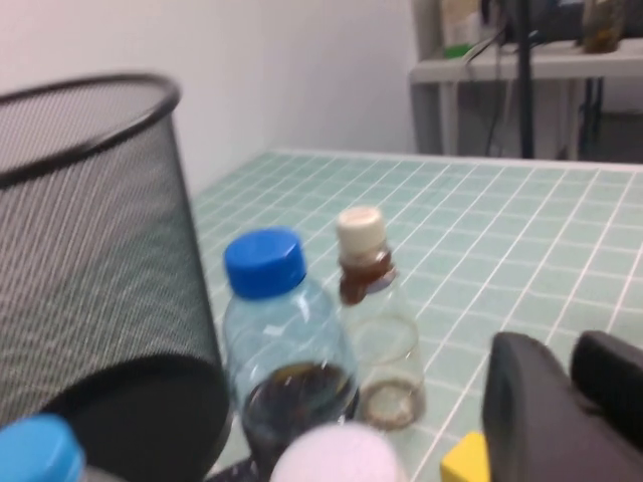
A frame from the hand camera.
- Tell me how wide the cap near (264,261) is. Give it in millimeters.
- approximately 38 mm
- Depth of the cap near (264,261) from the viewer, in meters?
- approximately 0.289 m
